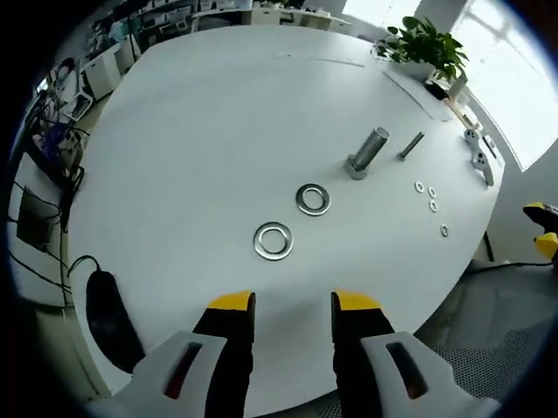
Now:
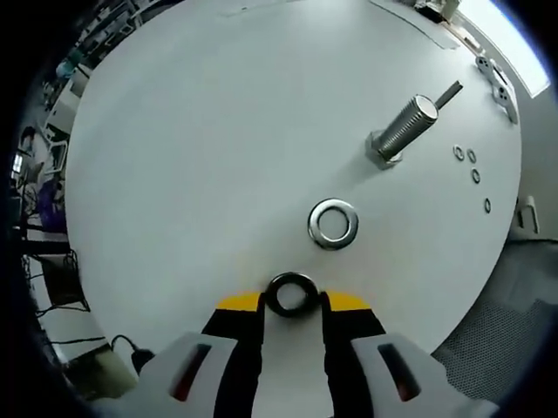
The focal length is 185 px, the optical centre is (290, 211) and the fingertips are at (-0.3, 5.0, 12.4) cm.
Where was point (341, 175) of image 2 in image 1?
[322, 173]
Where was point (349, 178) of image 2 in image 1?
[328, 176]
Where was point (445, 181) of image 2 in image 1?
[403, 201]
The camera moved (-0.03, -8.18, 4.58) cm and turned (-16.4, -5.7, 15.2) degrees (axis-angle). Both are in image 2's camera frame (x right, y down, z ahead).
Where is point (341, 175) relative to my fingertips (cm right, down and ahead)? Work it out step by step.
Match in image 1: (322, 173)
Lens distortion: small
Without the rotation = (322, 173) rotated by (16.4, 5.7, -15.2) degrees = (326, 101)
Parallax in y = 101 - 175 = -74 px
Pixels from centre = 101 - 211 = -110 px
Depth = (focal length * move down - pixels from centre * move ahead) / parallax = (185 * (-8.18) - (-110) * 4.58) / (-74) = (-1513.3 - (-503.8)) / (-74) = -1009.5 / (-74) = 13.6 cm
Right of the camera ≈ 3.9 cm
Down from the camera ≈ -2.8 cm
Offset = (right, down, depth) - fingertips = (3.9, -2.8, 13.6) - (-0.3, 5.0, 12.4) = (4.2, -7.8, 1.2) cm
Would the fingertips close on that exact spot? no
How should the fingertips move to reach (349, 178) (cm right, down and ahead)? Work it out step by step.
Match in image 1: (328, 176)
Lens distortion: small
Without the rotation = (328, 176) rotated by (16.4, 5.7, -15.2) degrees = (333, 102)
Parallax in y = 102 - 178 = -76 px
Pixels from centre = 102 - 211 = -109 px
Depth = (focal length * move down - pixels from centre * move ahead) / parallax = (185 * (-8.18) - (-109) * 4.58) / (-76) = (-1513.3 - (-499.22)) / (-76) = -1014.08 / (-76) = 13.3 cm
Right of the camera ≈ 4.4 cm
Down from the camera ≈ -2.6 cm
Offset = (right, down, depth) - fingertips = (4.4, -2.6, 13.3) - (-0.3, 5.0, 12.4) = (4.7, -7.6, 0.9) cm
Would the fingertips close on that exact spot? no
